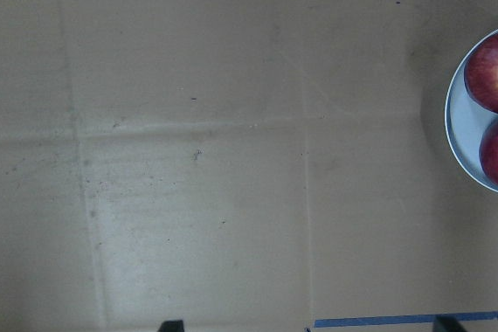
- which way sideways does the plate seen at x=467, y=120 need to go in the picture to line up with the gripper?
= left
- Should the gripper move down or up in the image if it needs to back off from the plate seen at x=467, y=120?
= down
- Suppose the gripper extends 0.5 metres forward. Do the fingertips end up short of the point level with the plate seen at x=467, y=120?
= No.
